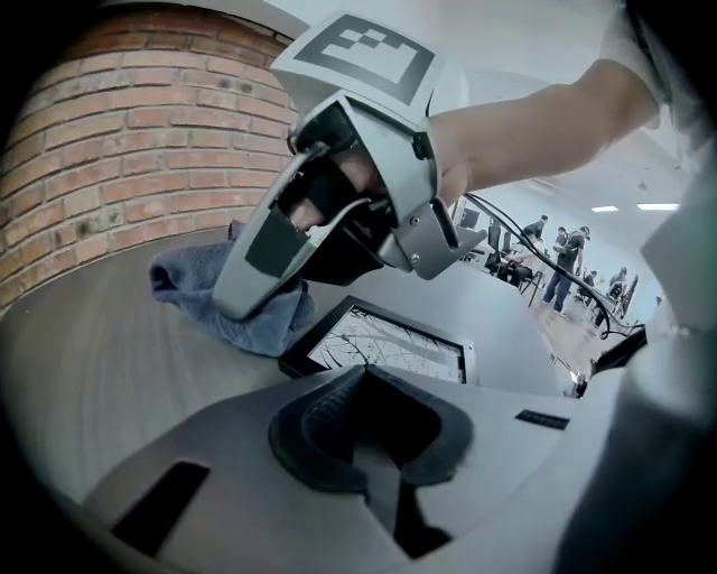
farther of point (425, 247) and point (263, 233): point (425, 247)
point (309, 242)/point (444, 329) farther from lens: point (444, 329)
depth excess of point (267, 177) over point (206, 311) (metres): 0.365
depth of the cloth at pixel (206, 285) (metres): 0.100
true distance the cloth at pixel (206, 285) to point (263, 233) (metres): 0.071
point (418, 204) camera distance (metres): 0.088
